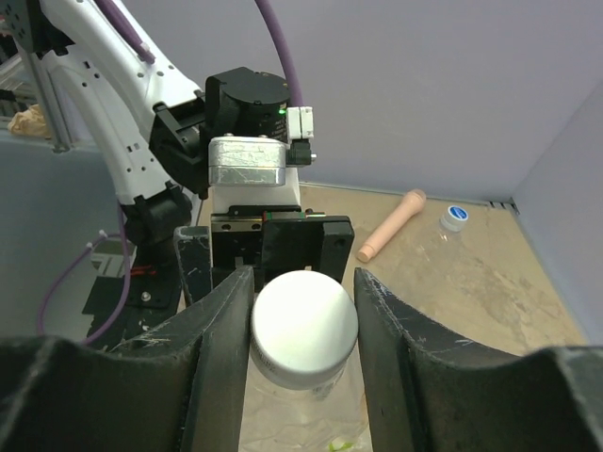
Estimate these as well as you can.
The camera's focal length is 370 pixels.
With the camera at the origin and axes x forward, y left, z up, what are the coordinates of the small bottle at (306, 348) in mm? (123, 1, -39)
